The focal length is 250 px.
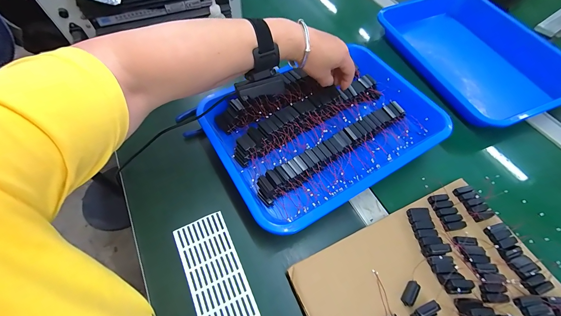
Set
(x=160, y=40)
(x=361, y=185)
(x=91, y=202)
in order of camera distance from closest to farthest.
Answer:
1. (x=160, y=40)
2. (x=361, y=185)
3. (x=91, y=202)

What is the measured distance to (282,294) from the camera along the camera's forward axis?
0.323 metres

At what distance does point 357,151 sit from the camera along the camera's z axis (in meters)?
0.420

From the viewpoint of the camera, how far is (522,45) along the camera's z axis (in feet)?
1.784

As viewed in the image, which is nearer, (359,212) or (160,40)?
(160,40)

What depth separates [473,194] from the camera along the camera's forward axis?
14.65 inches

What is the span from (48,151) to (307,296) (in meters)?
0.291

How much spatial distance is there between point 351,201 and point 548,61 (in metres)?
0.516

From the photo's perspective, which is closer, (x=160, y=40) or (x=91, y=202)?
(x=160, y=40)

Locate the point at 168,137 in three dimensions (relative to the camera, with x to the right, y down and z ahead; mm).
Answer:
(-188, -35, 427)

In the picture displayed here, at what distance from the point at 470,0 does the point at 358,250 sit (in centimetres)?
65.5

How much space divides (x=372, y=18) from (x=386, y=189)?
6.362 ft

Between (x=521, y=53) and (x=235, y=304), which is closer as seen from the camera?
(x=235, y=304)

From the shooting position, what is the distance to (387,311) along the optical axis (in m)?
0.297

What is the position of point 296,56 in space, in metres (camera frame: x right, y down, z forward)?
(0.021, -0.138, 0.346)

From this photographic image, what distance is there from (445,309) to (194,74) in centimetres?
40.1

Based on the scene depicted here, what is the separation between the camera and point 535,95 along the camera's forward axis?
0.522m

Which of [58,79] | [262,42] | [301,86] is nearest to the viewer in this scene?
[58,79]

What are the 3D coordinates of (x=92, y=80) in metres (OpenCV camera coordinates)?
(-0.157, -0.065, 0.212)

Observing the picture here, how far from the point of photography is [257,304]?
0.314m

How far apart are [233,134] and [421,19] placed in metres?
0.571

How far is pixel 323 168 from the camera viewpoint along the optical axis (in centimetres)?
38.3

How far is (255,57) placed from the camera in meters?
0.312
